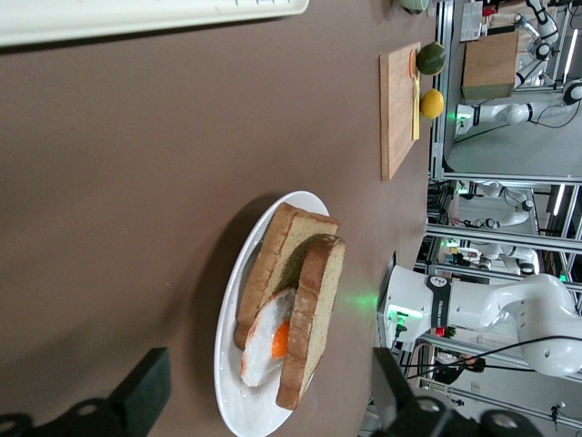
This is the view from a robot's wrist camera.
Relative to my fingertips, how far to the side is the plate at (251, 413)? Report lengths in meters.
Left: 0.027 meters
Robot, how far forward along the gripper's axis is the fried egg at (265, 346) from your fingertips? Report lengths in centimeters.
13.0 centimeters
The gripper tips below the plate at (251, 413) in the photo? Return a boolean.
False
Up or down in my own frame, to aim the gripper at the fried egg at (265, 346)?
Down
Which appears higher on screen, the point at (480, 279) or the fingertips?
The point at (480, 279)
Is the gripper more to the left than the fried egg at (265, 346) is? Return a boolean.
False
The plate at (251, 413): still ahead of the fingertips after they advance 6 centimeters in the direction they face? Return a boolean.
True
